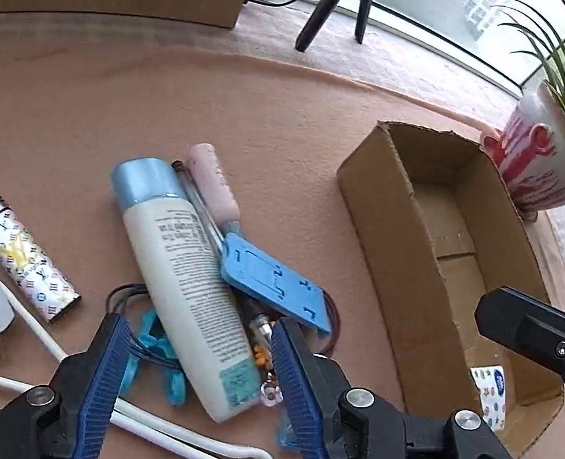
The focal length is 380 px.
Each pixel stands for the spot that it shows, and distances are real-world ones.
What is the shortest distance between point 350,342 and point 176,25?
318 millimetres

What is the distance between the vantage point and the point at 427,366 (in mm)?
224

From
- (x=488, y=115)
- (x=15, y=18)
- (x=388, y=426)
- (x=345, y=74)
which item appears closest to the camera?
(x=388, y=426)

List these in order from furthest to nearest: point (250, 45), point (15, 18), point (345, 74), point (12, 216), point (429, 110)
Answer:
point (429, 110) > point (345, 74) > point (250, 45) > point (15, 18) > point (12, 216)

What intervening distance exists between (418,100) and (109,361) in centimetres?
48.6

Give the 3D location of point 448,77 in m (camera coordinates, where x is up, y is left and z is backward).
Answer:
(0.269, -0.318, -0.610)

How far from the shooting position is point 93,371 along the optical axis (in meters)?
0.08

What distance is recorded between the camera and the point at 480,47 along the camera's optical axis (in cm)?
71.0

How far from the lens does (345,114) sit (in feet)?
1.19

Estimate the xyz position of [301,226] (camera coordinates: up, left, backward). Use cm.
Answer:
(0.2, -1.4, -26.7)

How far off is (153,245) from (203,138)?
11.4cm

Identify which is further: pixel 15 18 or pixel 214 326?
pixel 15 18

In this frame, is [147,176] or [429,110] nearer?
[147,176]

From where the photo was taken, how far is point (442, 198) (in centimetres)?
36.7

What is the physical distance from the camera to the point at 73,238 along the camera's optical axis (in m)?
0.19

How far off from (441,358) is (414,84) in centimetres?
41.5

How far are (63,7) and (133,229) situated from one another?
0.25 m

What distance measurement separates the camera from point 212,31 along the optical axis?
13.41 inches

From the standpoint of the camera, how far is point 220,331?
17.3cm

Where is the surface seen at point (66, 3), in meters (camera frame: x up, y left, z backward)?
(0.210, 0.185, -0.259)

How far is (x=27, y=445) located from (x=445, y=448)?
0.09 m

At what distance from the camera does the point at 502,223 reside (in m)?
0.34

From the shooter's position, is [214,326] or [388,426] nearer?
[388,426]
